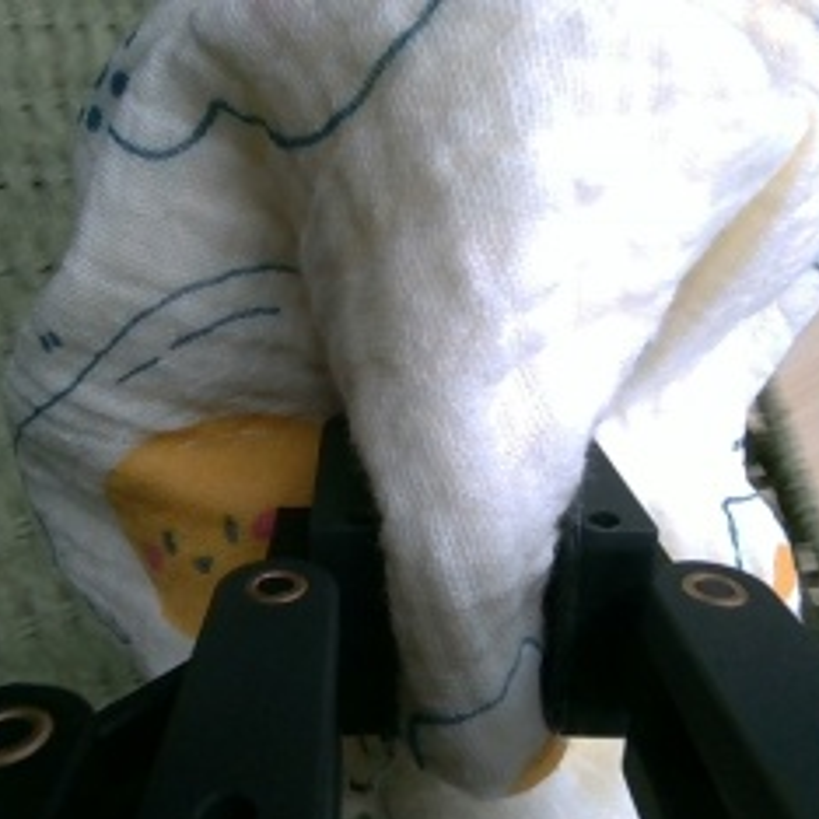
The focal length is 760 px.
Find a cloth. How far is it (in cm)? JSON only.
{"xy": [488, 222], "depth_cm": 7.3}
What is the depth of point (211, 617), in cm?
6.7
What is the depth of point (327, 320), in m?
0.082
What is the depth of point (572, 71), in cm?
7.2
